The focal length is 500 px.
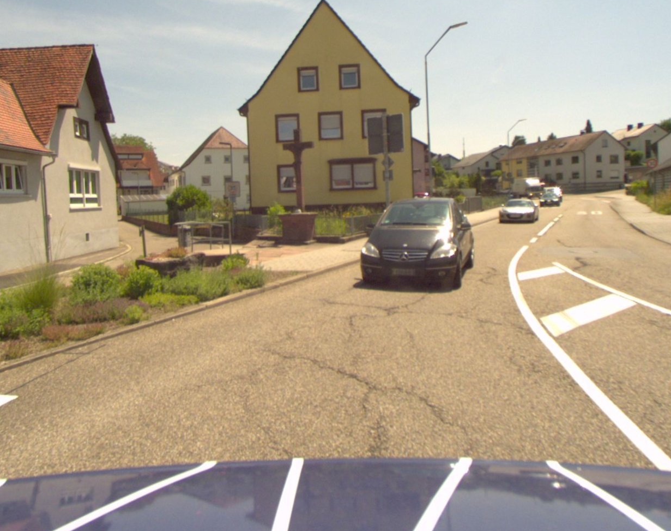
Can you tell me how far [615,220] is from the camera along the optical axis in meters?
28.8

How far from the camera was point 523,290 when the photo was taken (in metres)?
9.42

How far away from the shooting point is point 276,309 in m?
7.94

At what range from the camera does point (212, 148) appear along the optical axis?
74.9 m

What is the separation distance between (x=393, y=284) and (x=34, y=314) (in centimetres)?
627

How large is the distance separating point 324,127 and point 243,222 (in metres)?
7.18

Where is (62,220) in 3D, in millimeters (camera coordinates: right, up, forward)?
(-10921, 1805, 18858)

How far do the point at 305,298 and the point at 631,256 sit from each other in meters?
10.0

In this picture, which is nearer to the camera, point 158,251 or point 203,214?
point 158,251

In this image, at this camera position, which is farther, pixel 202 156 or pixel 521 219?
pixel 202 156

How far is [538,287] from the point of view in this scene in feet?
32.0

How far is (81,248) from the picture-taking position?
20.3 metres

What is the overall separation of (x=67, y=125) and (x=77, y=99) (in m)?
1.33

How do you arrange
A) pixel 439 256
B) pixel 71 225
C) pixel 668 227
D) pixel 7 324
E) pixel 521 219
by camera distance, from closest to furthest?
pixel 7 324
pixel 439 256
pixel 71 225
pixel 668 227
pixel 521 219

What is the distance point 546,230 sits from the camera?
2274 centimetres

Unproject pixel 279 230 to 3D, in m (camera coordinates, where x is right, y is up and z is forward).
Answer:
(-2.30, 1.42, 19.31)

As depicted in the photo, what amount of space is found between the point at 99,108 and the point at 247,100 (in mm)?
8323

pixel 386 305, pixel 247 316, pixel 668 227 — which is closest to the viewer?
pixel 247 316

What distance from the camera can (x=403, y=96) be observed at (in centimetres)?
2690

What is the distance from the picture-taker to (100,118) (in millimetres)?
21869

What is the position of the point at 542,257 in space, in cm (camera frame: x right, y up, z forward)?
(550, 27, 1396)

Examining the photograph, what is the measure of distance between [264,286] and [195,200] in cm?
2643

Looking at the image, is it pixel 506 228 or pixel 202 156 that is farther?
pixel 202 156
